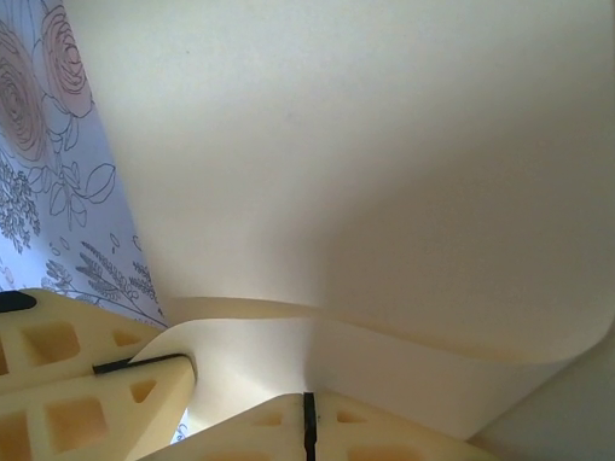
Q1. dist the surface at [181, 15] to the sheet near [361, 128]? (in cm) No need to be exact. Write numbers in words.
A1. four centimetres

Q2. Is the gap between the camera and the sheet near [361, 128] smaller than 10 centimetres? Reply YES or NO.
A2. YES

Q3. Depth reading at the surface at [375, 65]? (in cm) No need to be exact. Write numbers in words.
A3. six centimetres

Q4. how far away is the surface at [595, 109] from the surface at [102, 229]
(in cm) No need to be exact. Write numbers in words.
A4. twelve centimetres

Q5. please estimate depth for the surface at [505, 419]
(in cm) No need to be exact. Write numbers in words.
A5. seven centimetres

Q6. Estimate how far from the lens the surface at [110, 223] is. (in cm) No need to be exact. Write numbers in words.
A6. thirteen centimetres

Q7. Checking: how far is the surface at [595, 109] from my camera right now? (in cm) No need to be exact. Write numbers in words.
A7. five centimetres

